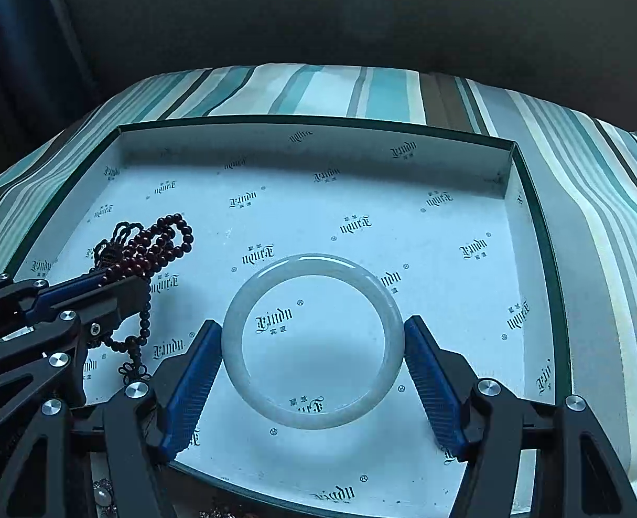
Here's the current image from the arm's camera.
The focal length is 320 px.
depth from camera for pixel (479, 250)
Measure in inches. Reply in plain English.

Pixel (479, 250) is at a depth of 6.7 inches.

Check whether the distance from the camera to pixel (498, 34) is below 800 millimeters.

yep

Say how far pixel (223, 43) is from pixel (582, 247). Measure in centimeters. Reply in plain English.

The estimated distance from pixel (582, 247) to pixel (223, 43) is 72.7 centimeters.

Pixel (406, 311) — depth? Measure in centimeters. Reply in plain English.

In camera coordinates, pixel (406, 311) has a depth of 15.5 centimeters.

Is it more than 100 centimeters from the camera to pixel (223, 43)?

nope

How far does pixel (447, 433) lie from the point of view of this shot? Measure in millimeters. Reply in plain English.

In this image, the depth of pixel (447, 433) is roughly 71 millimeters.

